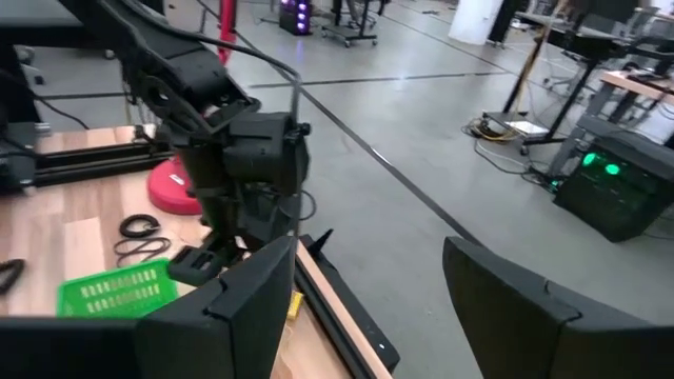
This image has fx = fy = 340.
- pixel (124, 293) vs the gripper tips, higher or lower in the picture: lower
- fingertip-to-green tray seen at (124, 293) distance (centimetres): 42.4
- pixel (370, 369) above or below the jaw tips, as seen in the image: below
